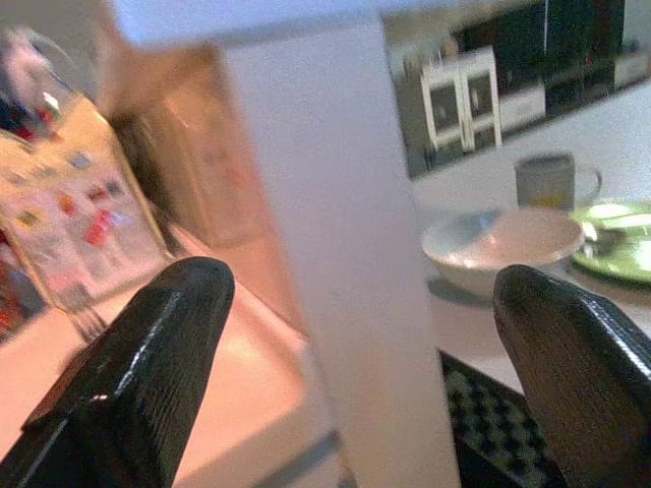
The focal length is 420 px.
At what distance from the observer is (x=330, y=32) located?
0.698ft

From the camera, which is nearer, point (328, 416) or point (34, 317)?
point (328, 416)

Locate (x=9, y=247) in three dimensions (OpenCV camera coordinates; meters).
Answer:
(-0.385, 0.004, 0.493)

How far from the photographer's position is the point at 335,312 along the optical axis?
252mm

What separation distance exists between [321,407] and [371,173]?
0.484ft

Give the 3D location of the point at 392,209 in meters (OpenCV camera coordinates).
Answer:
(0.039, -0.021, 0.257)

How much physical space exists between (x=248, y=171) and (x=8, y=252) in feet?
1.46

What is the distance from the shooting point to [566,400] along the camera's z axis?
0.07 meters

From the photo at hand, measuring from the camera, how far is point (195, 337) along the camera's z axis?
0.08 metres

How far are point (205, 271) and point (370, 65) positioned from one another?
7.15 inches

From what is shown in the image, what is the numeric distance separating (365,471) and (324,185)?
0.687ft

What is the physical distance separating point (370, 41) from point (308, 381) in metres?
0.20

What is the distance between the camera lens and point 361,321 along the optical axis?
0.865 feet

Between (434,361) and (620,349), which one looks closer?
(620,349)

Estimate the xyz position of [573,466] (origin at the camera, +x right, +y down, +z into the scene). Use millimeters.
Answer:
(43, 39, 72)

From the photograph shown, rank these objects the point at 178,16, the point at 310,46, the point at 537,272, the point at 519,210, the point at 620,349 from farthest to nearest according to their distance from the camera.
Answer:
the point at 519,210
the point at 310,46
the point at 178,16
the point at 537,272
the point at 620,349

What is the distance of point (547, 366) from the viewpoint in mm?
79

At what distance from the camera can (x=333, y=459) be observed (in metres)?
0.28

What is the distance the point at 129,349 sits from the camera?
0.06m

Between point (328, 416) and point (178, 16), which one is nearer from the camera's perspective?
point (178, 16)

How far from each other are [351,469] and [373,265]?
0.15 metres

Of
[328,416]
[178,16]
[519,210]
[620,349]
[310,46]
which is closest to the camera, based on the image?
[620,349]

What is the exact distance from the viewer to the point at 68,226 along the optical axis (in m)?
0.46
